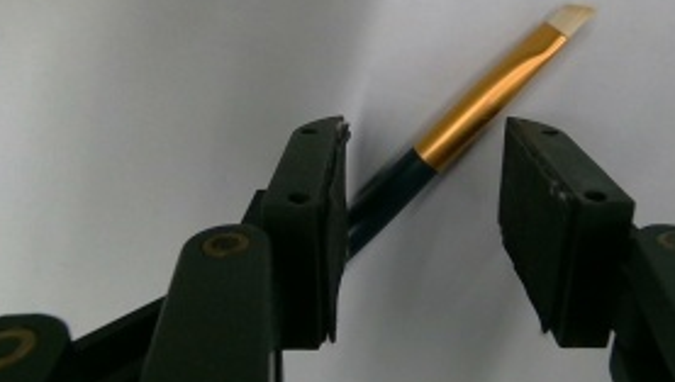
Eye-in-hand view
Operator: Next: the surface at x=532, y=161 or the surface at x=213, y=6, which is closer to the camera?
Robot: surface at x=532, y=161
Operator: How far into the scene is the surface at x=595, y=361, counting from the camera (cm)? Just the number.
Robot: 11.4
Operator: Determine the distance from the surface at x=639, y=35 to the surface at x=595, y=361. (Unit: cm) Just the number.
Robot: 7.1
Operator: From the camera's viewpoint, is the surface at x=639, y=35 closer in than the surface at x=425, y=336? Write 1 for yes and 0 for no.
Robot: 1
